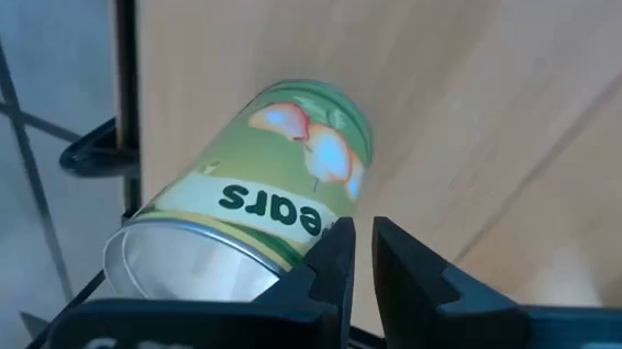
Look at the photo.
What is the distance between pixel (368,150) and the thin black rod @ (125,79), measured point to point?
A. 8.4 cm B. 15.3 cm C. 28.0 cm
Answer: B. 15.3 cm
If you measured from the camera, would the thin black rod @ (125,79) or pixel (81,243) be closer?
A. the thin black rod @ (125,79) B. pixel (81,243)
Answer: A. the thin black rod @ (125,79)
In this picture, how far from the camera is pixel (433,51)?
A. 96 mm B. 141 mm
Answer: B. 141 mm
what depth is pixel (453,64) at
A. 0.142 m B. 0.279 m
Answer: A. 0.142 m
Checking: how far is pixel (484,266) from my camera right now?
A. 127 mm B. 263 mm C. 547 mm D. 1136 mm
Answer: B. 263 mm
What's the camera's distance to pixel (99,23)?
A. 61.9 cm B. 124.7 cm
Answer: B. 124.7 cm
